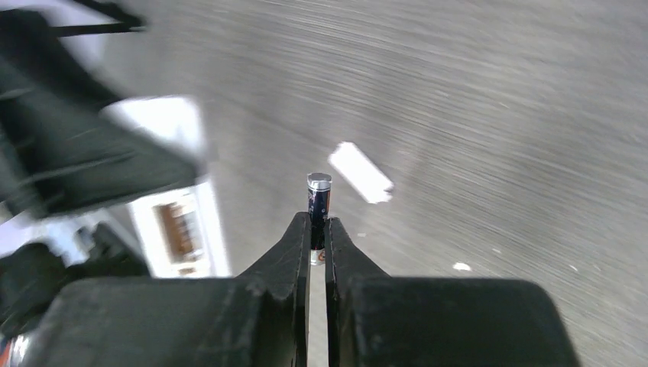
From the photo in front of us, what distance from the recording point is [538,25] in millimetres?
216

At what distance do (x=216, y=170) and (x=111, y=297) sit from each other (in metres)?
0.35

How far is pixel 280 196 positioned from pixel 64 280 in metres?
0.27

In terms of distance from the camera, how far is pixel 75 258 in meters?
0.51

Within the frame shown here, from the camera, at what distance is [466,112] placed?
23.9 centimetres

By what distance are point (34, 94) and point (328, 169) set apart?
20.2 cm

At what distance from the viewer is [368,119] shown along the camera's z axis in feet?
0.91

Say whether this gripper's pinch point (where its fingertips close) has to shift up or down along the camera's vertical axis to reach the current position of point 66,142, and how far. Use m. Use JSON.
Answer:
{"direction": "up", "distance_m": 0.038}

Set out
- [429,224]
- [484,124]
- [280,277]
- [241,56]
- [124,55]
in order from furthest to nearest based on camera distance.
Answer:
[124,55], [241,56], [429,224], [484,124], [280,277]

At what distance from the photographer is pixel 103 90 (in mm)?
191

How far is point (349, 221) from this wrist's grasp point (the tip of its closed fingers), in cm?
13.9

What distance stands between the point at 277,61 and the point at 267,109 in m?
0.05

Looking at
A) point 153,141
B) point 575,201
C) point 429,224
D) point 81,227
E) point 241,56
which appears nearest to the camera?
point 153,141

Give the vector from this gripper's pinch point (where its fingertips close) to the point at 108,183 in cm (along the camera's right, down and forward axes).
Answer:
(-11.2, -1.8, 2.4)

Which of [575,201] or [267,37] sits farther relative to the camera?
[267,37]

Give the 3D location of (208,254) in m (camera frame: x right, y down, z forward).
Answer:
(-0.077, 0.045, 0.215)

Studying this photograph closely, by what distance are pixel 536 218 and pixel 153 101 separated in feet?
0.81

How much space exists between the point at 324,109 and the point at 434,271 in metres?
0.16

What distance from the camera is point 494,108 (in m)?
0.23

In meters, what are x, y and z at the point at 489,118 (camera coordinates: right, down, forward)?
(0.115, -0.046, 0.231)

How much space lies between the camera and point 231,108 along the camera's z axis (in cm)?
35.4

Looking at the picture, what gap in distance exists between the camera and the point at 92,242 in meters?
0.48

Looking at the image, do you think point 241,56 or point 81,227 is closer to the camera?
point 241,56

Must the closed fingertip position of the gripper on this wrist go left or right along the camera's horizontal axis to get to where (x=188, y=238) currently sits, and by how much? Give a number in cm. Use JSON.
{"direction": "left", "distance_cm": 8.3}

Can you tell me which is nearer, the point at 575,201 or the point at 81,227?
the point at 575,201

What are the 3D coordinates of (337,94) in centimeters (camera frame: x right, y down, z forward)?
(1.0, -7.9, 29.1)

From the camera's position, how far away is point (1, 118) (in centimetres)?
15.1
